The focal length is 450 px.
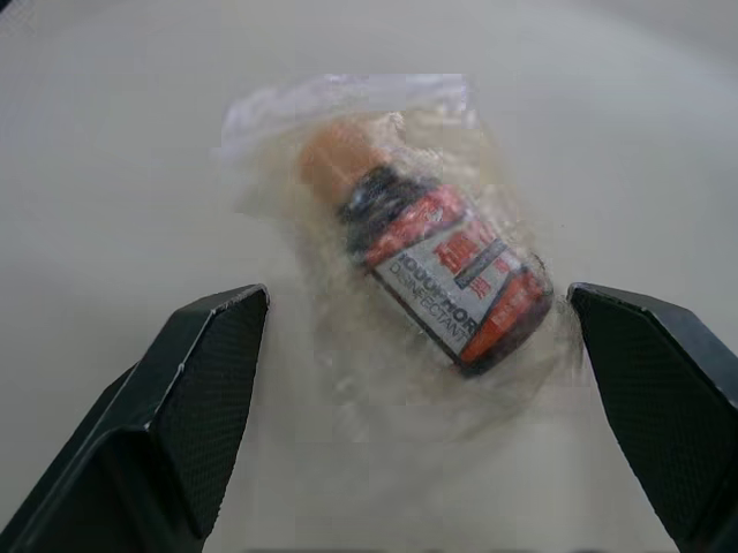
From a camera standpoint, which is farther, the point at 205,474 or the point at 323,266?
the point at 323,266

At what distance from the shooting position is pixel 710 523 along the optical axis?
0.200 feet

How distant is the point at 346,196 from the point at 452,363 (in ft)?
0.139

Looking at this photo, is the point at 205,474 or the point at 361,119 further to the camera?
the point at 361,119

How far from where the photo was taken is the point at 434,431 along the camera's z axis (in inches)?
3.87

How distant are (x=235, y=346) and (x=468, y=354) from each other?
0.146ft

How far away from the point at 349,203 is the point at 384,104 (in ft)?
0.133

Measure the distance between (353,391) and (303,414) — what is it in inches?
0.47

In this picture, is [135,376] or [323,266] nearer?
[135,376]

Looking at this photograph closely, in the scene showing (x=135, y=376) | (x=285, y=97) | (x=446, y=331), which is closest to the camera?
(x=135, y=376)

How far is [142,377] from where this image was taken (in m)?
0.062

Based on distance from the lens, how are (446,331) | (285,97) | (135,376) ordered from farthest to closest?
(285,97), (446,331), (135,376)

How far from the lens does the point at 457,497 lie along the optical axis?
0.308ft

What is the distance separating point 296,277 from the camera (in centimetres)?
10.9

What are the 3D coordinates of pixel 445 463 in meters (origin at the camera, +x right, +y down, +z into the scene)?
(0.016, 0.041, 0.096)

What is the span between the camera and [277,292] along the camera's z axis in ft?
0.353

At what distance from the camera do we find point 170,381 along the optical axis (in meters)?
0.061

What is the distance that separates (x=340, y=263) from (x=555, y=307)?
51 millimetres

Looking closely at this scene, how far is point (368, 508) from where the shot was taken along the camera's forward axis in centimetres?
9.2

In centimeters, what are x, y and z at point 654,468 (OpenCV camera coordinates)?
(4.7, 3.2, 7.3)

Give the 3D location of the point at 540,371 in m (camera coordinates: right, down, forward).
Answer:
(0.038, 0.022, 0.101)

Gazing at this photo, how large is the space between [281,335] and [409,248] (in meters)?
0.037

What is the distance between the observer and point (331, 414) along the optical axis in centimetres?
9.8
